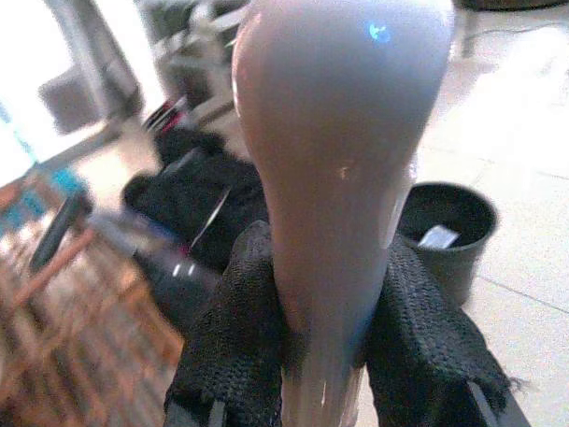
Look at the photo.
**The surface at (67, 327) is how far from the surface at (353, 270), in m?**
0.587 m

**Camera-to-surface at (429, 235) range, in m?**
0.947 m

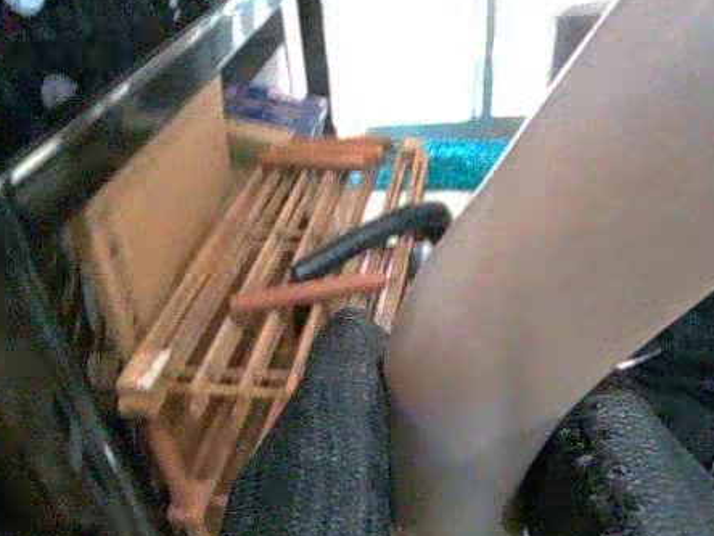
**The surface at (77, 239) is how far from the dustpan handle at (632, 185), in m?**
0.564 m

**Camera-to-dustpan handle at (632, 185) range, in m?**
0.057 m

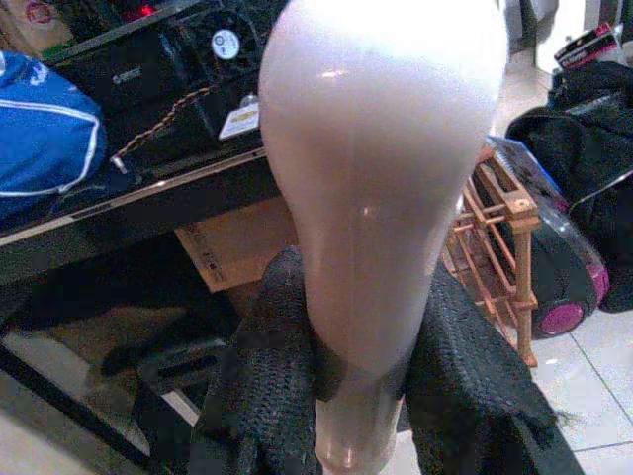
**The surface at (335, 342) is how far from the surface at (592, 223), in m?**
0.901 m

**Camera-to-surface at (572, 384) range, in m?**
0.806 m

